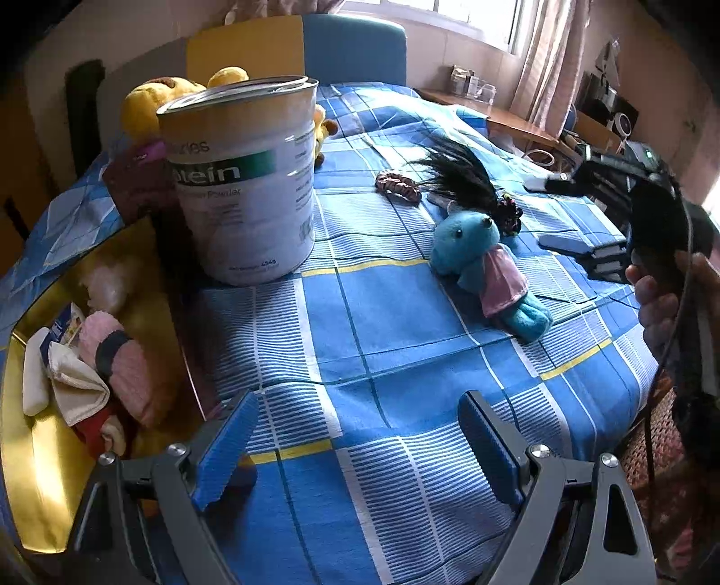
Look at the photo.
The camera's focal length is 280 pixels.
Question: The checked blue bedcover at (404, 342) — depth? In mm, please. Digits only.
Answer: 216

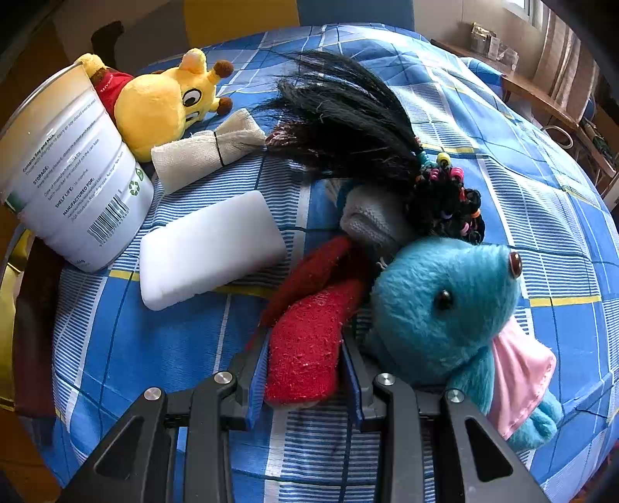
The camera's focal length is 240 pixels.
Question: The surface at (286, 308) — depth? In mm, please. Digits only.
Answer: 117

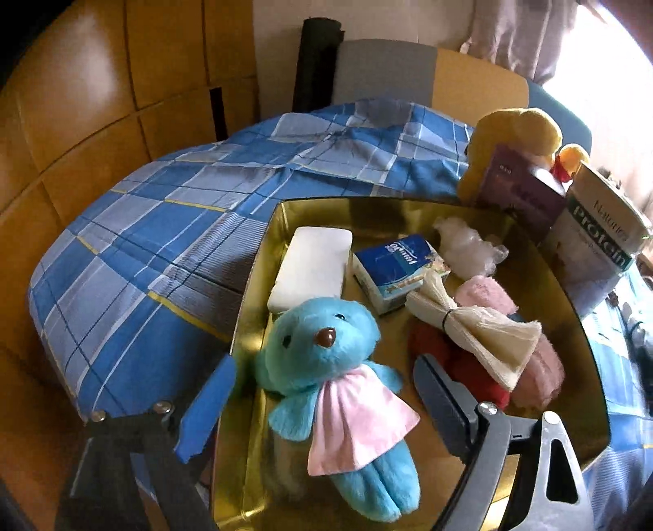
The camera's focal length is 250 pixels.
Question: The pink bib at (338, 387) — depth? In mm, please. Digits only.
Answer: 130

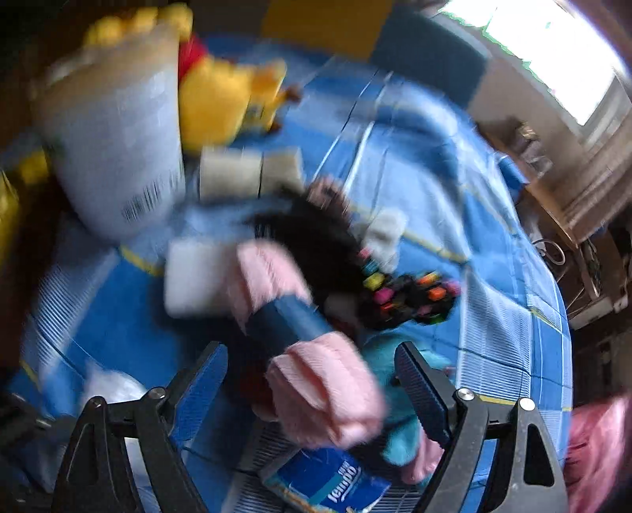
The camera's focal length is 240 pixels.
Question: The surface at (188, 399) — depth? In mm, please. Digits only.
Answer: 70

